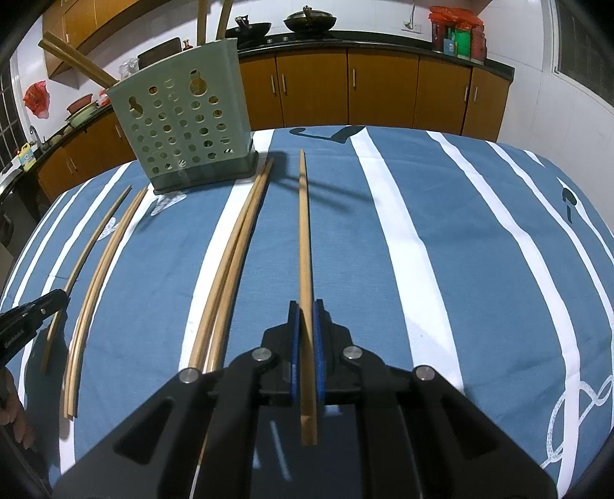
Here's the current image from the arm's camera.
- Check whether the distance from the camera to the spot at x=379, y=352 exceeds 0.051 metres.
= Yes.
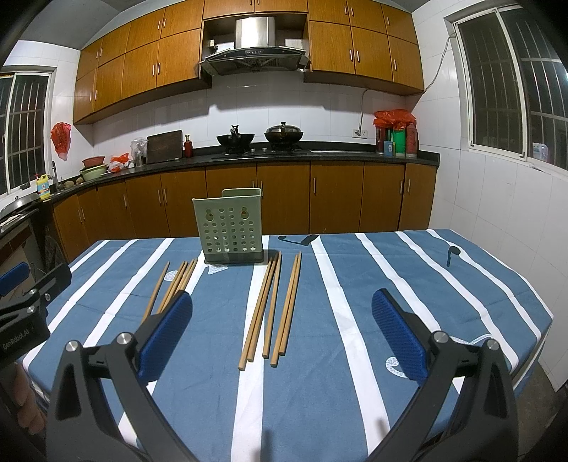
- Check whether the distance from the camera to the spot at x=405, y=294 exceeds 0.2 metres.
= Yes.
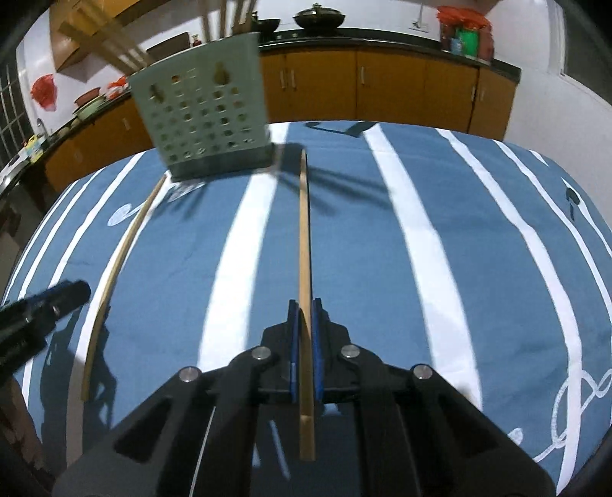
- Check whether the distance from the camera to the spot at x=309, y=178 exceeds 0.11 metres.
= Yes.
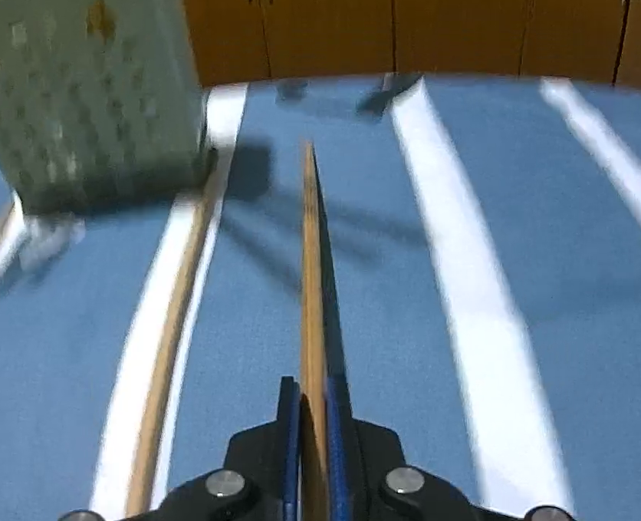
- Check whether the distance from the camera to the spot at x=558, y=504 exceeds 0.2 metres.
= No.
